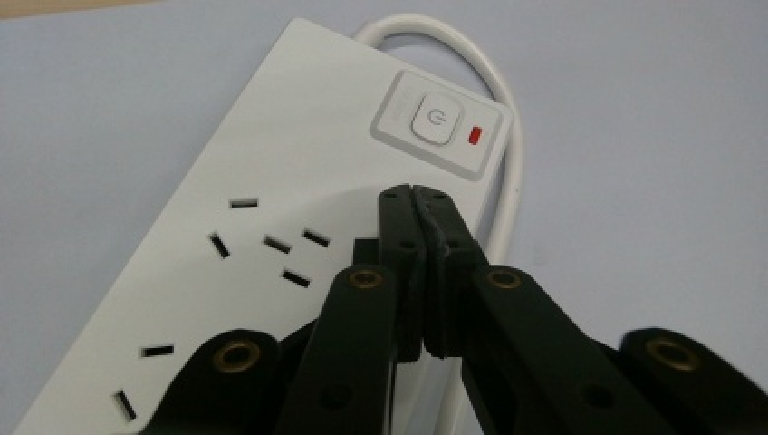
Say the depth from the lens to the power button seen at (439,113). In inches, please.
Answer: 5.0 in
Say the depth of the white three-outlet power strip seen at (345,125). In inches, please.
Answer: 4.9 in
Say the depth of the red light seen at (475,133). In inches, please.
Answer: 5.0 in
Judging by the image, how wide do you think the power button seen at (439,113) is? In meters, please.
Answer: 0.012 m
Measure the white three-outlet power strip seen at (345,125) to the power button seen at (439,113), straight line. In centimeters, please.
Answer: 3.1 cm
